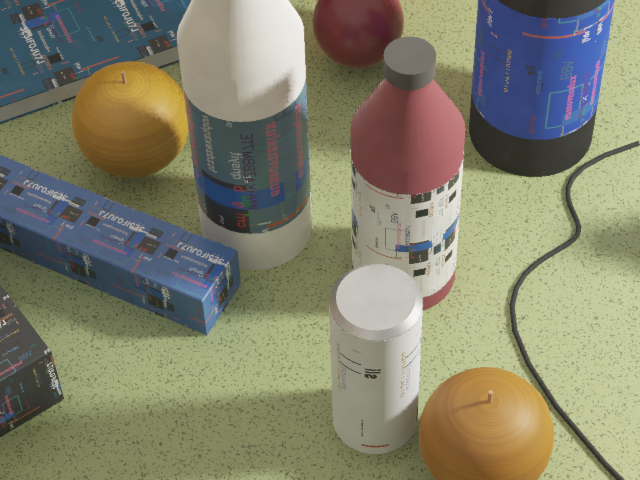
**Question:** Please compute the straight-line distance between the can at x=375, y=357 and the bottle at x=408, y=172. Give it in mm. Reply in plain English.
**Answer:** It's about 115mm.

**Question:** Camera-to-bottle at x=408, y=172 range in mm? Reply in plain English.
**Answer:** Estimated at 979mm.

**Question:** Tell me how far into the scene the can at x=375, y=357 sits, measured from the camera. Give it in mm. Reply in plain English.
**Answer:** Depth: 939mm.

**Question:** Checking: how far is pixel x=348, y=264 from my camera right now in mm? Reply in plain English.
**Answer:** Looks like 1120mm.

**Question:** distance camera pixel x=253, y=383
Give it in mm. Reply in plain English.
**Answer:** Close to 1064mm.

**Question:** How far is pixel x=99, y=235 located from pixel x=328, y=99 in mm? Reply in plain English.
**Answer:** 217mm or so.

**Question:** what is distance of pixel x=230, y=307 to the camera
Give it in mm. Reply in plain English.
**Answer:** Roughly 1101mm from the viewpoint.

